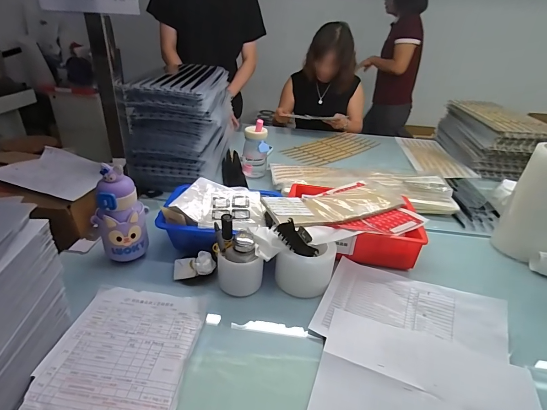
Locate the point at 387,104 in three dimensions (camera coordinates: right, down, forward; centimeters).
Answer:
(75.9, -67.2, 213.7)

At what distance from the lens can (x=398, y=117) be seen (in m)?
2.174

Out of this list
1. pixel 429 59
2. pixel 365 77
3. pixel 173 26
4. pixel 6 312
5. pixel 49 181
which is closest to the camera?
pixel 6 312

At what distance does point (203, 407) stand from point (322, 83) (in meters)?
1.530

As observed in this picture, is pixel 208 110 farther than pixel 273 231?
Yes

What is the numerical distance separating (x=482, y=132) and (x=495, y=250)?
581 millimetres

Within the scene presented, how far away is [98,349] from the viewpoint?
46.9 cm

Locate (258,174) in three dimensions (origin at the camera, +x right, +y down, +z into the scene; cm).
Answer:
(-5.3, -10.5, 108.5)

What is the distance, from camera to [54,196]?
746 mm

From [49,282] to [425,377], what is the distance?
56.4cm

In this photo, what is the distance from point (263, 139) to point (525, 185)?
26.81 inches

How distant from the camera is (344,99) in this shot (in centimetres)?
164.9

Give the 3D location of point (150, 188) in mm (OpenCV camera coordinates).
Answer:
(-373, -50, 936)

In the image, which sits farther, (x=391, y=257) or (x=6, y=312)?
(x=391, y=257)

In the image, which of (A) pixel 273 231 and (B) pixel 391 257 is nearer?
(A) pixel 273 231

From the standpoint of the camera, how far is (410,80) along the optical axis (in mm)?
2102

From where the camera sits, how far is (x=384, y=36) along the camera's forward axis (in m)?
2.180

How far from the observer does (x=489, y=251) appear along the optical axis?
80.0cm

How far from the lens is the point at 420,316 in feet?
1.890

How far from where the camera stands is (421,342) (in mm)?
522

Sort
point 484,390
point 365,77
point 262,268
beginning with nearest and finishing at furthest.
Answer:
point 484,390
point 262,268
point 365,77

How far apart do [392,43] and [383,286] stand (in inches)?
80.69

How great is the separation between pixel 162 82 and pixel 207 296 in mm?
596
